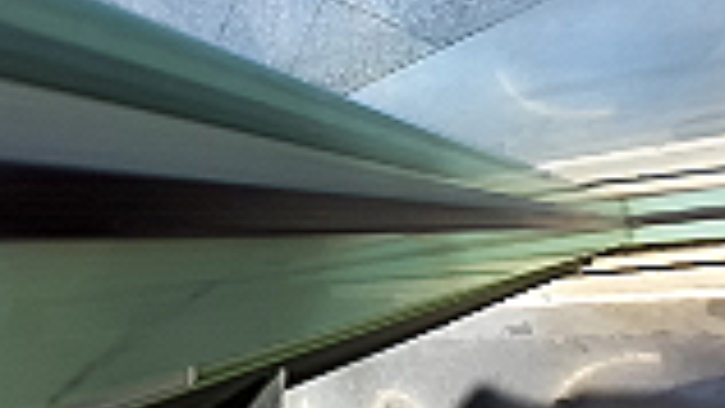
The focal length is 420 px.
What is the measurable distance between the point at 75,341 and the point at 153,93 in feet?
0.306

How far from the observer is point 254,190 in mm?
143

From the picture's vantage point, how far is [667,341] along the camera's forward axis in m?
0.793

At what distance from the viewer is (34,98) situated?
0.118 m

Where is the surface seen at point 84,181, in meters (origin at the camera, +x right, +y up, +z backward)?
(-0.071, 0.006, -0.106)

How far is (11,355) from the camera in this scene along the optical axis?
0.381ft

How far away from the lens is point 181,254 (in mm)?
150

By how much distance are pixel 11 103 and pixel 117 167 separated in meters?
0.032

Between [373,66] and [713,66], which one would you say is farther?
[373,66]

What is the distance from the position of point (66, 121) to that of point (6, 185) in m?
0.030

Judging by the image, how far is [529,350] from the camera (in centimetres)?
93.1

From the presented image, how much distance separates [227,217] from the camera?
0.136m

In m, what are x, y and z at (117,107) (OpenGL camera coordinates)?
(-0.081, 0.032, -0.136)

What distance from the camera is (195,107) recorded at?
0.173 meters

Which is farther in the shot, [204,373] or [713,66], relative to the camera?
[713,66]

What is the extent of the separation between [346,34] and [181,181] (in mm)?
1207

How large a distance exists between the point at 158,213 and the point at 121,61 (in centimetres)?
7.3

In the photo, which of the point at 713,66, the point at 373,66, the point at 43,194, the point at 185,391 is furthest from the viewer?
the point at 373,66

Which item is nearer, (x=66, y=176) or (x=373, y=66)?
(x=66, y=176)

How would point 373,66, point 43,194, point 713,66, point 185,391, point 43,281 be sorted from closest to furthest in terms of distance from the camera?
point 43,194 < point 43,281 < point 185,391 < point 713,66 < point 373,66

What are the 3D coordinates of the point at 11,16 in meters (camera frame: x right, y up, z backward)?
(-0.110, 0.059, -0.129)

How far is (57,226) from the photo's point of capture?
0.102 meters

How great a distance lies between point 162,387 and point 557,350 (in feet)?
3.063
